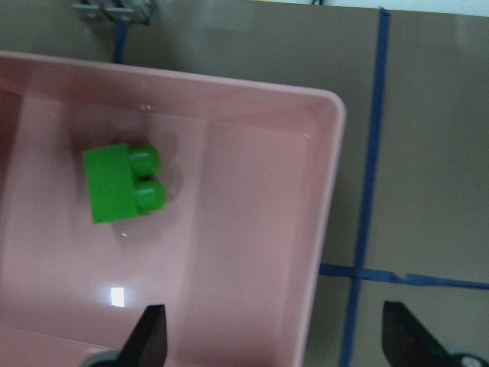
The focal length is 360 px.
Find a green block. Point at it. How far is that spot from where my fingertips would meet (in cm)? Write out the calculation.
Where the fingertips would meet: at (272, 311), depth ~ 16.0 cm
Green block: at (123, 193), depth ~ 29.3 cm
Forward = object depth - fingertip depth = 29.3 - 16.0 = 13.3 cm
Right of the fingertips ~ -11.3 cm
Down from the fingertips ~ -5.0 cm
Distance = sqrt(forward**2 + right**2 + down**2) = sqrt(13.3**2 + (-11.3)**2 + (-5.0)**2) = 18.2 cm
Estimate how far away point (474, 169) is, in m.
0.31
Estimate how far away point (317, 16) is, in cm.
32.2
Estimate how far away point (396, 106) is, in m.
0.31
